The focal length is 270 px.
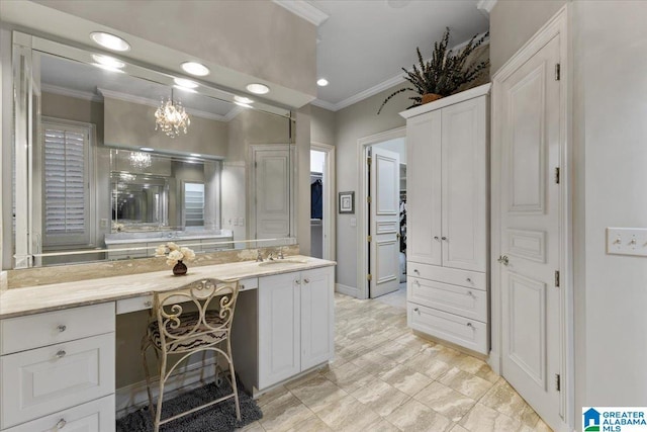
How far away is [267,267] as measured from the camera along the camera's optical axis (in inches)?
79.1

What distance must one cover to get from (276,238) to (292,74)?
141cm

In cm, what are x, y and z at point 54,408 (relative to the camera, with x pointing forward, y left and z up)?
(117, 115, -82)

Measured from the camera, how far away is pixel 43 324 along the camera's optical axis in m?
1.16

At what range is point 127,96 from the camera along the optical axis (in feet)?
5.96

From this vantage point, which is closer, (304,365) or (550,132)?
(550,132)

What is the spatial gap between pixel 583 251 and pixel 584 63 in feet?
3.11

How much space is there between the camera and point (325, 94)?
3990 mm

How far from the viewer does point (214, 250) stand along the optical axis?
2172mm

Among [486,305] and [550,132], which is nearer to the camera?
[550,132]

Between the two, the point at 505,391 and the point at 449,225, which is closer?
the point at 505,391

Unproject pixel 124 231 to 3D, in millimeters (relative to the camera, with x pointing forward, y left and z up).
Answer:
(1819, 1314, -100)

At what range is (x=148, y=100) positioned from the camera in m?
1.90

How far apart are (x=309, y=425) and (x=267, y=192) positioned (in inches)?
69.2

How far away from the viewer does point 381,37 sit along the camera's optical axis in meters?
2.73

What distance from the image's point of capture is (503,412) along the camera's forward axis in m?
1.73

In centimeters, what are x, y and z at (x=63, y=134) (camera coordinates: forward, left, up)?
(160, 151, 48)

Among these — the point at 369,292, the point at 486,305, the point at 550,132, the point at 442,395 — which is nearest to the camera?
the point at 550,132

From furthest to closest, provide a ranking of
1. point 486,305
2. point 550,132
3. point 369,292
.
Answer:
point 369,292 > point 486,305 > point 550,132

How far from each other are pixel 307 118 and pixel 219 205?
1.21 metres

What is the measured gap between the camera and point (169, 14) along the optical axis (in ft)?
5.52

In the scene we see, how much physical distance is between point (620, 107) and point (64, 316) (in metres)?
2.73

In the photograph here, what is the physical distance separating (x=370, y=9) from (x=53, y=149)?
99.0 inches
